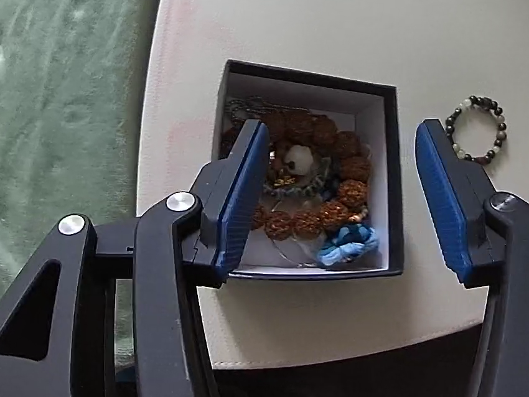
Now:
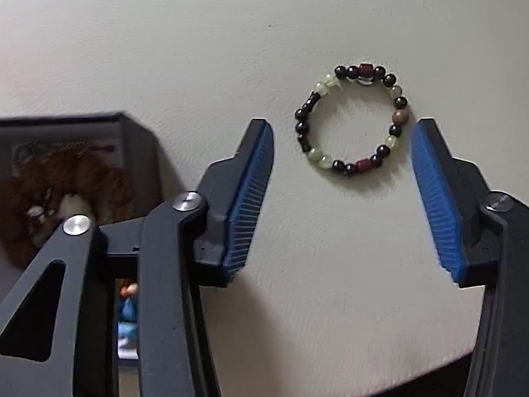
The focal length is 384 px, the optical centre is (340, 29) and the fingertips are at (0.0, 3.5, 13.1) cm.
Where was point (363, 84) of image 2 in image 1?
[481, 110]
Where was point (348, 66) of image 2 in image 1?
[477, 96]
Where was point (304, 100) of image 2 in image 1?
[450, 112]
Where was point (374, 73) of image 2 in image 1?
[490, 104]
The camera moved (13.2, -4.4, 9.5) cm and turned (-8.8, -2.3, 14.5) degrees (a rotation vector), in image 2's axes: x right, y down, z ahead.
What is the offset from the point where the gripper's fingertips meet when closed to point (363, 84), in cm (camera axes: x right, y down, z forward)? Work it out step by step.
In image 1: (481, 110)
Lens distortion: too large to triangulate
Depth: about 22.2 cm
Right of the camera = (x - centre x) * depth / focal length = (363 - 340) * 22.2 / 384 = 1.3 cm
Down from the camera = (y - centre y) * depth / focal length = (84 - 29) * 22.2 / 384 = 3.2 cm
From the fingertips = (right, down, depth) - fingertips = (1.3, 3.2, 22.2) - (0.0, 3.5, 13.1) = (1.3, -0.3, 9.1) cm
Between the fingers? no
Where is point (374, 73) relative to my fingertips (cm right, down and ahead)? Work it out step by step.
In image 1: (490, 104)
Lens distortion: too large to triangulate
Depth: about 22.0 cm
Right of the camera = (x - centre x) * depth / focal length = (374 - 340) * 22.0 / 384 = 1.9 cm
Down from the camera = (y - centre y) * depth / focal length = (73 - 29) * 22.0 / 384 = 2.5 cm
From the fingertips = (right, down, depth) - fingertips = (1.9, 2.5, 22.0) - (0.0, 3.5, 13.1) = (1.9, -1.0, 8.9) cm
Between the fingers? no
